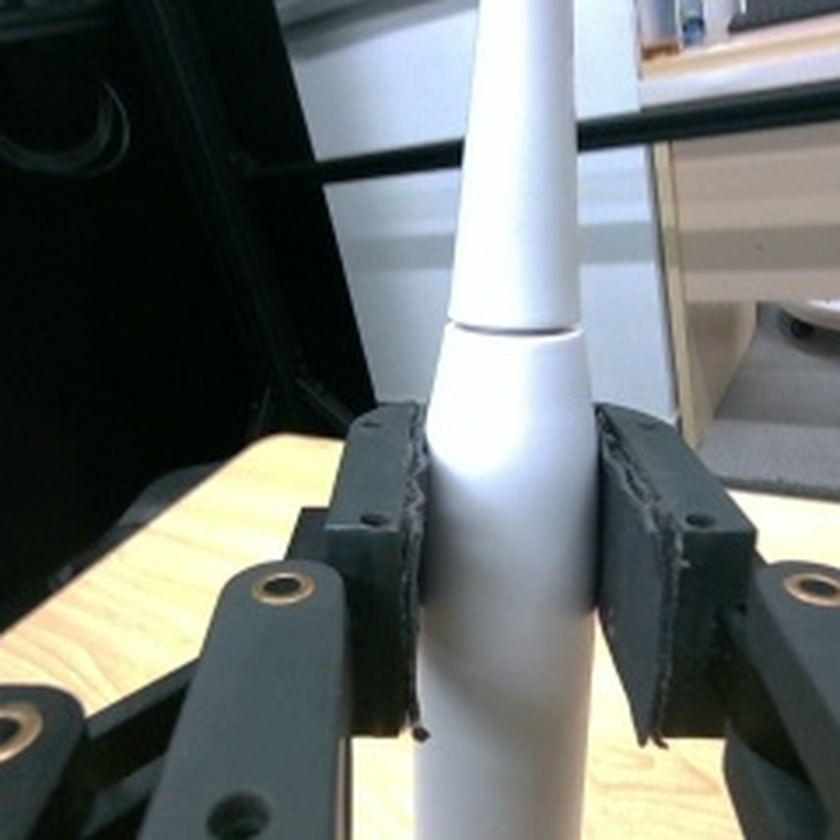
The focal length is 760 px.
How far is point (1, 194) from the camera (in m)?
1.164
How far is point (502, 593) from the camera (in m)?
0.094
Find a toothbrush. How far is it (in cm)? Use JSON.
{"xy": [498, 526], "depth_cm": 9.3}
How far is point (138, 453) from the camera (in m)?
1.384
